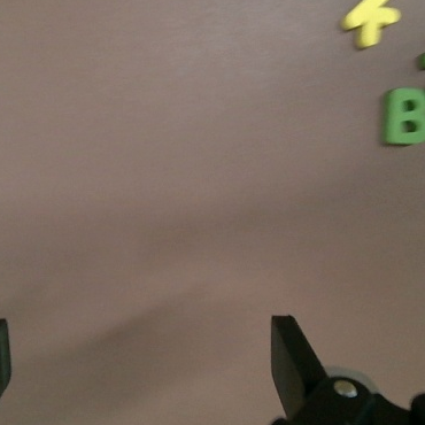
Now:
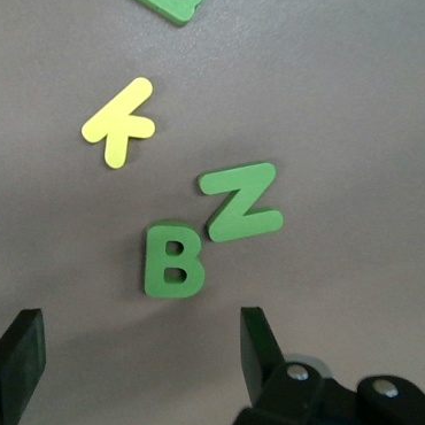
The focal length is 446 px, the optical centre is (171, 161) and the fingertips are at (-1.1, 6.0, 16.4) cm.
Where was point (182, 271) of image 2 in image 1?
[416, 123]
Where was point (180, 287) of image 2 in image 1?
[414, 135]
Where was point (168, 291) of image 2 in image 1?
[404, 138]
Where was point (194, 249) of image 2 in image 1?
out of view
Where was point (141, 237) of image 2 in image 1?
[383, 98]
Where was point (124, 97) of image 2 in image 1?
out of view
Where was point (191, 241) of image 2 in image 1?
[422, 99]
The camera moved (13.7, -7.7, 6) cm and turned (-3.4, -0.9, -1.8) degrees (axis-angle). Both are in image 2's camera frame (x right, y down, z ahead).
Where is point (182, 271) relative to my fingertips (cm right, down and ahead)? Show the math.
Match in image 1: (416, 123)
Lens distortion: small
With the camera's turn undone = (416, 123) rotated by (3.4, 0.9, 1.8) degrees = (428, 104)
Disparity in x = 428 - 182 = 246 px
Pixels from centre = 428 - 171 = 257 px
Depth = (focal length * move right - pixels from centre * move ahead) / disparity = (446 * 13.7 - 257 * 6) / 246 = (6110.2 - 1542) / 246 = 4568.2 / 246 = 18.6 cm
Right of the camera = (x - centre x) * depth / focal length = (182 - 171) * 18.6 / 446 = 0.5 cm
Down from the camera = (y - centre y) * depth / focal length = (271 - 161) * 18.6 / 446 = 4.6 cm
From the fingertips = (right, down, depth) - fingertips = (0.5, 4.6, 18.6) - (-1.1, 6.0, 16.4) = (1.6, -1.4, 2.2) cm
Would the fingertips close on that exact spot? no
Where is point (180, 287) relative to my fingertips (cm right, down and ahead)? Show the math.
Match in image 1: (414, 135)
Lens distortion: small
With the camera's turn undone = (414, 135) rotated by (3.4, 0.9, 1.8) degrees = (425, 116)
Disparity in x = 425 - 180 = 245 px
Pixels from centre = 425 - 171 = 254 px
Depth = (focal length * move right - pixels from centre * move ahead) / disparity = (446 * 13.7 - 254 * 6) / 245 = (6110.2 - 1524) / 245 = 4586.2 / 245 = 18.7 cm
Right of the camera = (x - centre x) * depth / focal length = (180 - 171) * 18.7 / 446 = 0.4 cm
Down from the camera = (y - centre y) * depth / focal length = (287 - 161) * 18.7 / 446 = 5.3 cm
From the fingertips = (right, down, depth) - fingertips = (0.4, 5.3, 18.7) - (-1.1, 6.0, 16.4) = (1.5, -0.7, 2.3) cm
Would the fingertips close on that exact spot? no
